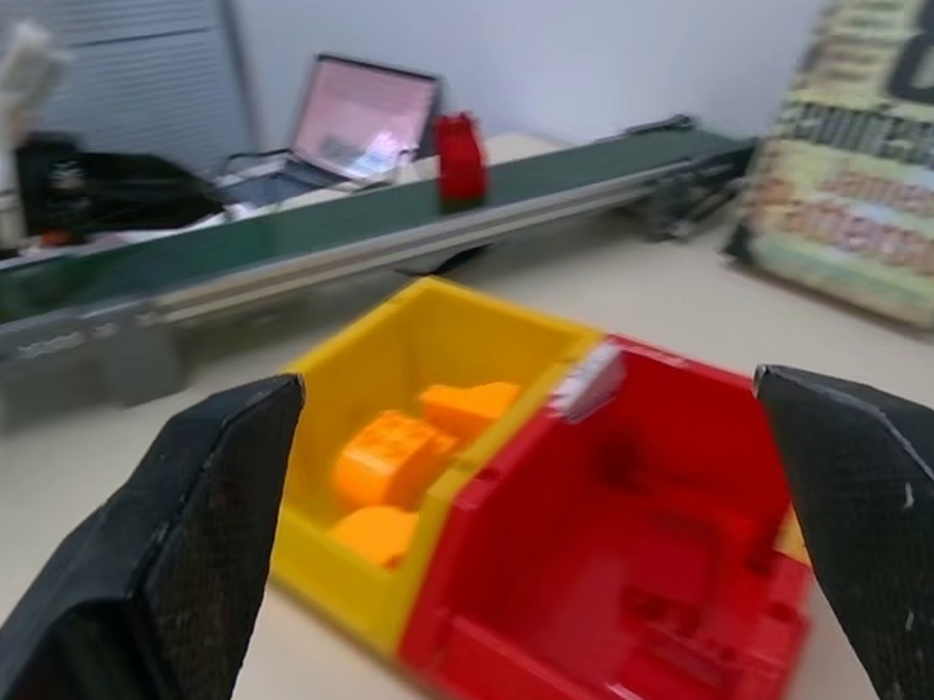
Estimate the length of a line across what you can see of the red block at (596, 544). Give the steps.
True size ≈ 11.3 cm
Edge pixels: (459, 495), (804, 619)
Apparent size = √((804 - 459)² + (619 - 495)²) = 367 px
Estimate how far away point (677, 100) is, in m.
0.713
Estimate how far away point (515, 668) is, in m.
0.213
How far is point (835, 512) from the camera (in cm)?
8.2
